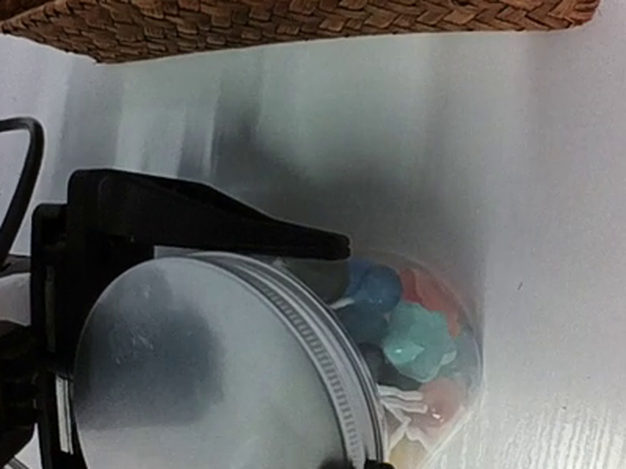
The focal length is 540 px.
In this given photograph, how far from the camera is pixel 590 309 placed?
0.509 feet

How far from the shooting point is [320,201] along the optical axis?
20.6 cm

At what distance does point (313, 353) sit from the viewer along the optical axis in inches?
3.93

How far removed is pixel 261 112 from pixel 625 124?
0.142 metres

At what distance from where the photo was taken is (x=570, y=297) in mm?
159

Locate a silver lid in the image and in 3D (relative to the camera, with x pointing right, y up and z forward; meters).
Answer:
(209, 421), at (-0.022, -0.040, 0.108)

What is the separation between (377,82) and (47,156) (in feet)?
0.722

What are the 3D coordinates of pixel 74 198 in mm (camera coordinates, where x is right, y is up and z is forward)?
(-76, 11, 160)

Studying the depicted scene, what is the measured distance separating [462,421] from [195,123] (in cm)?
17.0

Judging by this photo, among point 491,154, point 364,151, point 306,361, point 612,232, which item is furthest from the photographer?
point 364,151

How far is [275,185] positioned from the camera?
0.711 ft

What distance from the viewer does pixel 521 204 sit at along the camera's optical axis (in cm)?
16.8

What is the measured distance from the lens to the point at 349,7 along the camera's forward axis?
0.164 m

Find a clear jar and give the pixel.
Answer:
(436, 349)

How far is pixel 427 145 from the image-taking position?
184 mm

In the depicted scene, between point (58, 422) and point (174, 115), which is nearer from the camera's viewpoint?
point (58, 422)

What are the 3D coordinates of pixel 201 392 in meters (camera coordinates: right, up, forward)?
(-0.024, -0.034, 0.109)

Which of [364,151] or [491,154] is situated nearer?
[491,154]

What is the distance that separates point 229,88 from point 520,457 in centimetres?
18.9
